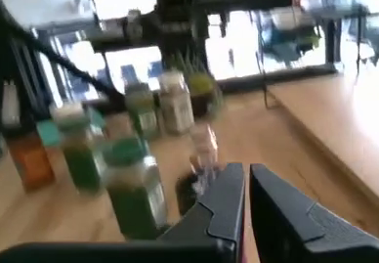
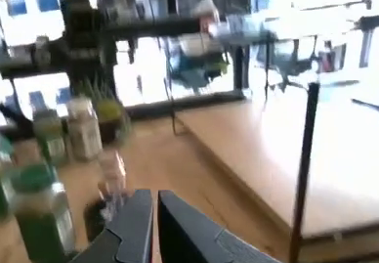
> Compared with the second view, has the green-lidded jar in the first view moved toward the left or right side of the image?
Right.
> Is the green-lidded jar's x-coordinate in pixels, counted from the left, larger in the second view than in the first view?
No.
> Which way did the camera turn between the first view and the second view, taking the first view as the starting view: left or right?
Right.
